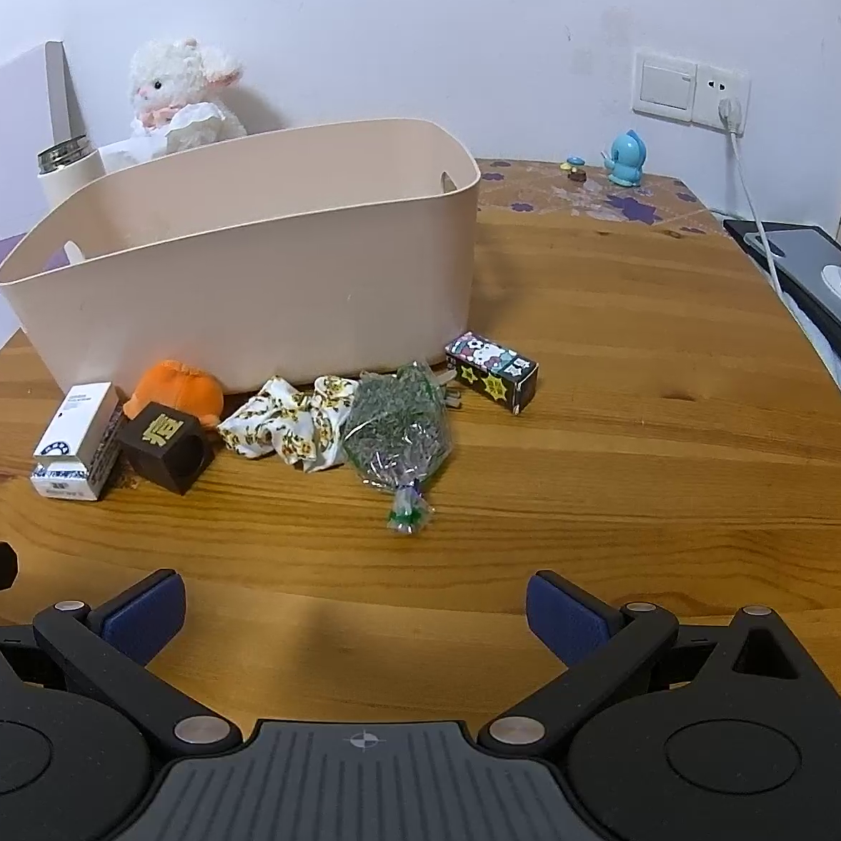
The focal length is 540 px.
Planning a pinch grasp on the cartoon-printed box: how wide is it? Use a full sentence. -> The width across the cartoon-printed box works out to 0.030 metres.
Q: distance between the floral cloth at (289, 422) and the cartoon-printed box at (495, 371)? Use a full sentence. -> A straight line from the floral cloth at (289, 422) to the cartoon-printed box at (495, 371) would be 0.115 metres long.
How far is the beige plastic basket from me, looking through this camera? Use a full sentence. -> Relative to the camera, the beige plastic basket sits at a depth of 0.247 metres.
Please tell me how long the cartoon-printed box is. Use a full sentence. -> Lengthwise, the cartoon-printed box comes in at around 0.057 metres.
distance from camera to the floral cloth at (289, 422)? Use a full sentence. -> Relative to the camera, the floral cloth at (289, 422) sits at a depth of 0.269 metres.
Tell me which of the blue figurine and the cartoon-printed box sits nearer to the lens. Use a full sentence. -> In the depth comparison of the blue figurine and the cartoon-printed box, the closer one is the cartoon-printed box.
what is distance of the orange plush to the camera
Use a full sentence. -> The orange plush appears at a camera distance of 0.288 metres.
